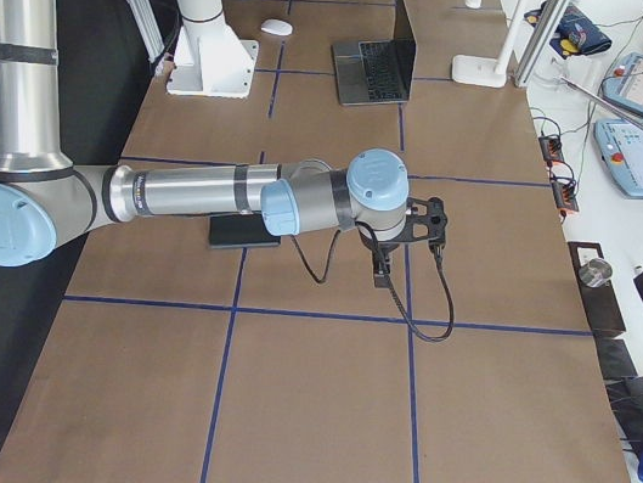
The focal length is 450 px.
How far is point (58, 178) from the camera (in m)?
0.597
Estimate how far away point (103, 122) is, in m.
1.367
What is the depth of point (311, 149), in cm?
129.5
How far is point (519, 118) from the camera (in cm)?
136.3
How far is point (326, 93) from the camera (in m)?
1.424
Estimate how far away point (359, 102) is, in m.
1.394
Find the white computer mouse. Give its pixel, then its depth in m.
(269, 26), 1.600 m
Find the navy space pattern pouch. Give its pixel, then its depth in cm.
(576, 33), 172.3 cm
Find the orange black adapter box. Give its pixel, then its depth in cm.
(552, 149), 137.6 cm
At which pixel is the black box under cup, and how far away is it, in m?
(603, 313), 1.057 m
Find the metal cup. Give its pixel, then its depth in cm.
(593, 273), 108.1 cm
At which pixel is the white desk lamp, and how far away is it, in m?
(467, 69), 1.453 m
